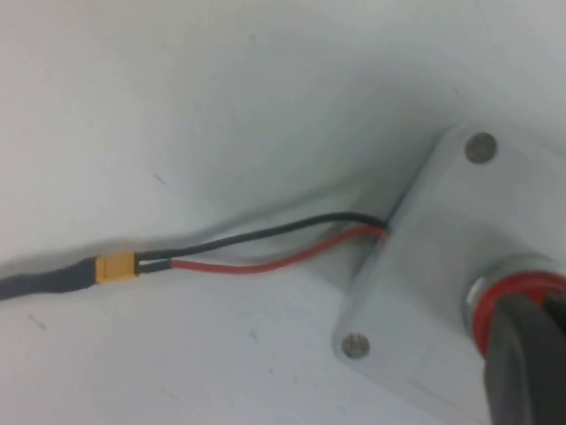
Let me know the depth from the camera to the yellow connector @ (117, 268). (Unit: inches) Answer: I'd say 9.3 inches.
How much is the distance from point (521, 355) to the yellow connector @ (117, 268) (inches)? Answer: ~7.2 inches
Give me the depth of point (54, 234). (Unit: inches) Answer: 9.7 inches.
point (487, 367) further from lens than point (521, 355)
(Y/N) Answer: Y.
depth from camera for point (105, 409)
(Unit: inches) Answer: That's 10.0 inches.
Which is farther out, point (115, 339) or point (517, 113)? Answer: Looks like point (115, 339).
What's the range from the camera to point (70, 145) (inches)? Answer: I'd say 9.5 inches.
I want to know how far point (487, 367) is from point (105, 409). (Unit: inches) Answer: Roughly 7.2 inches in a straight line.
